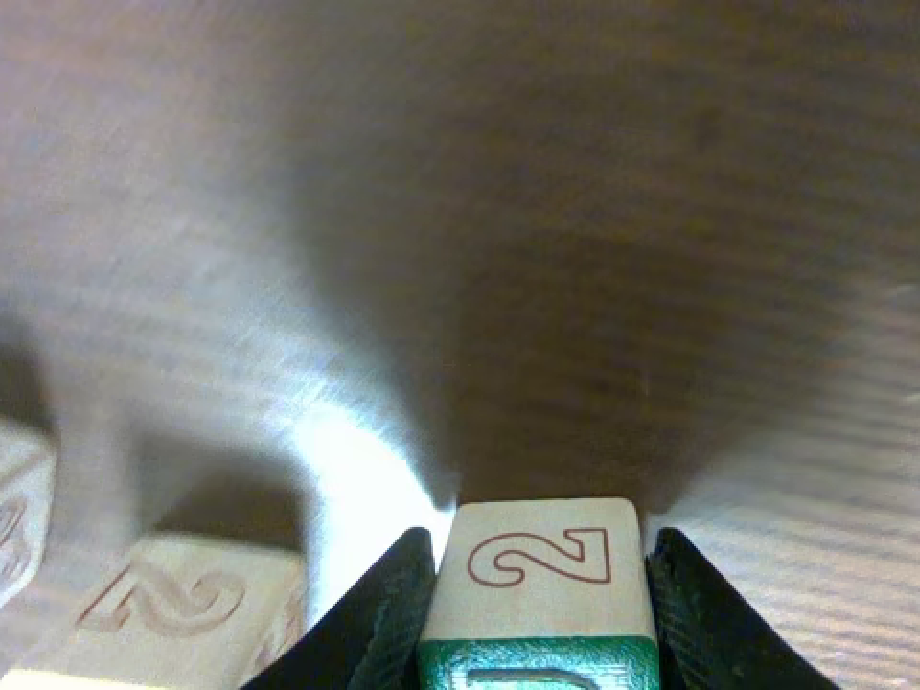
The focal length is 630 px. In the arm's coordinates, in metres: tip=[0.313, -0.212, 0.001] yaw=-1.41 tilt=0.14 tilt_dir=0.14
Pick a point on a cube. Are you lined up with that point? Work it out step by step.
Cube: at (539, 620)
Going straight down, the gripper lands at: (528, 566)
Gap right in the image ~ 0.002 m
Gap up in the image ~ 0.006 m (measured in the arm's xy plane; from this camera angle, the point appears below the landing spot)
Image right, in the arm's axes = (cos(yaw), sin(yaw)) = (cos(-1.41), sin(-1.41)) = (0.160, -0.987)
Image up, in the arm's axes = (-sin(yaw), cos(yaw)) = (0.987, 0.160)
Move = gap right * image right + gap up * image up = 0.002 * (0.160, -0.987) + 0.006 * (0.987, 0.160) = (0.006, -0.001) m
Goal = tip + move = (0.313, -0.212) + (0.006, -0.001) = (0.319, -0.213) m
Distance to move = sqrt(0.006**2 + (-0.001)**2) = 0.006 m
Lined up (within 0.02 m)? 0.006 < 0.02, so yes
